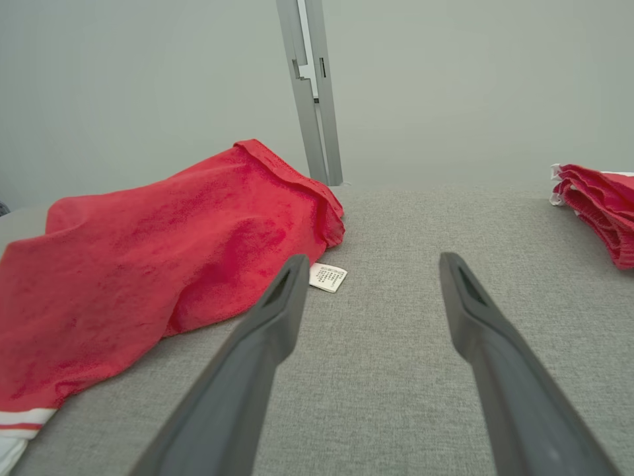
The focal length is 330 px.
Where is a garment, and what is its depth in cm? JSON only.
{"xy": [150, 258], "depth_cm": 21.1}
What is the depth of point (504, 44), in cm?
58.4
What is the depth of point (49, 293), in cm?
19.0
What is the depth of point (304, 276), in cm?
10.1
